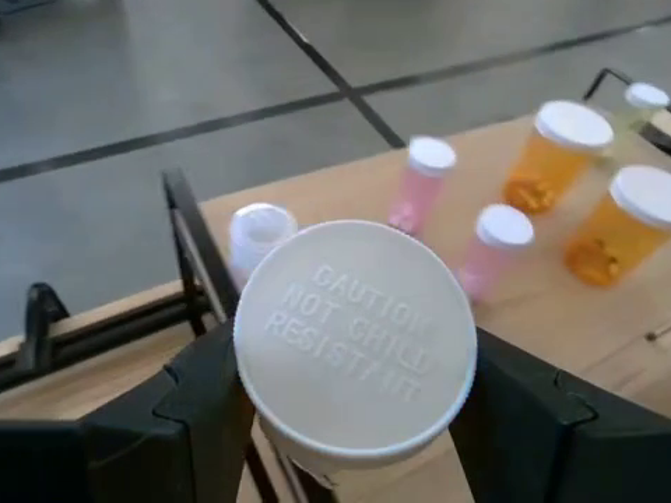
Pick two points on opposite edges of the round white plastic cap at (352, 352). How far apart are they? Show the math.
True size ≈ 4.3 cm
Opposite edges: (251, 401), (466, 297)
Size in the image = √((466 − 251)² + (401 − 297)²) = 239 px
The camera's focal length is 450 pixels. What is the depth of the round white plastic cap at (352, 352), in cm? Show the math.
Depth = focal length × true size / size in the image = 450 × 4.3 / 239 = 8.1 cm
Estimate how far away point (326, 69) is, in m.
2.236
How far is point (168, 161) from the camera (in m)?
1.720
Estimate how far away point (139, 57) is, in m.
2.136
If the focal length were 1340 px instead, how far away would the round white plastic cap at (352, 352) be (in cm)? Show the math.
Depth = focal length × true size / size in the image = 1340 × 4.3 / 239 = 24.1 cm
